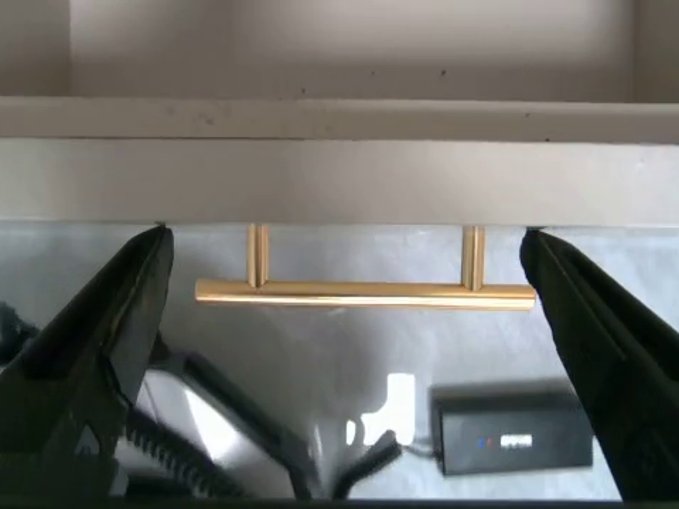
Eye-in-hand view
1. what is distance of the spot at x=661, y=299 to the camera
Answer in m. Format: JSON
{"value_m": 0.730}
2. What's the depth to the spot at x=453, y=434, in m? Format: JSON
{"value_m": 0.679}
3. If I'm looking through this camera, how far away is the spot at x=470, y=487, in m? Format: JSON
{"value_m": 0.713}
4. Give an estimate of the distance between the spot at x=498, y=399 and the spot at x=333, y=444. Answer in m. Format: JSON
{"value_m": 0.258}
5. Can you estimate how far the spot at x=470, y=487 is from the spot at x=453, y=434, in m? Format: JSON
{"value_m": 0.106}
